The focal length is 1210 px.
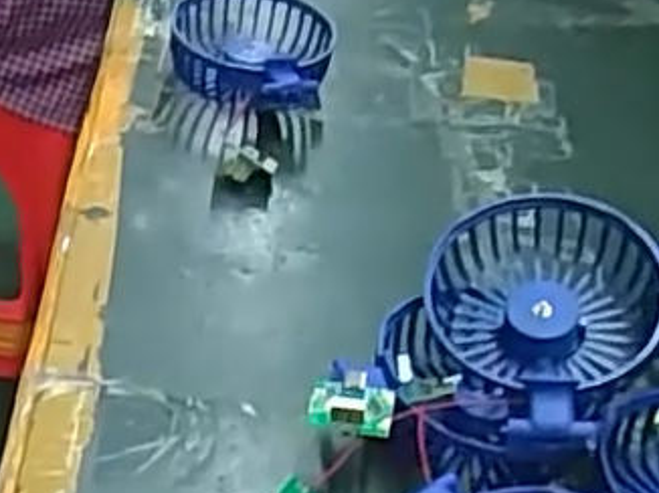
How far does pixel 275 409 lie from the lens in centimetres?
47.3

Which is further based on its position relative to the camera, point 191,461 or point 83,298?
point 83,298

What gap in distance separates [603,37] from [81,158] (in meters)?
0.345

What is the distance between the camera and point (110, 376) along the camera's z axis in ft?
1.557

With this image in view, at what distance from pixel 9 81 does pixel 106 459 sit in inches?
27.18

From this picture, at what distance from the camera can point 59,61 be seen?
105.6 centimetres

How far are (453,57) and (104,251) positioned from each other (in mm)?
274

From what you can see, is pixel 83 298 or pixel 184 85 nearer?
pixel 83 298

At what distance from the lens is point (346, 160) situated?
0.608m

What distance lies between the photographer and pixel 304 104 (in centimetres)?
63.1

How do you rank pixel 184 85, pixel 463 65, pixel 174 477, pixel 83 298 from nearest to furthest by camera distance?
pixel 174 477 < pixel 83 298 < pixel 184 85 < pixel 463 65

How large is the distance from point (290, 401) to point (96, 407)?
0.076 metres

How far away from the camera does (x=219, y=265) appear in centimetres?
54.0

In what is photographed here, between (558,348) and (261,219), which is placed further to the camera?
(261,219)

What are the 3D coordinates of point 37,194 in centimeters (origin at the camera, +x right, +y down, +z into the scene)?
(-28.6, -5.0, 116.1)

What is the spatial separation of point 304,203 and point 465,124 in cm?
12.3

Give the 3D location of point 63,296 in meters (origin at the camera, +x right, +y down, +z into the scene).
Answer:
(-0.112, 0.021, 0.502)

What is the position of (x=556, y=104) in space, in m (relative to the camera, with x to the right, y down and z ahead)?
(0.124, -0.079, 0.680)

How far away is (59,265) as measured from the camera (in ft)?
1.727

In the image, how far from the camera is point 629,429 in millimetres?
485

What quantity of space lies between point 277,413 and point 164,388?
4.6cm

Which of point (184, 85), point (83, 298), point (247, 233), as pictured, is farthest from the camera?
point (184, 85)

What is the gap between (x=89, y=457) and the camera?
1.452 feet
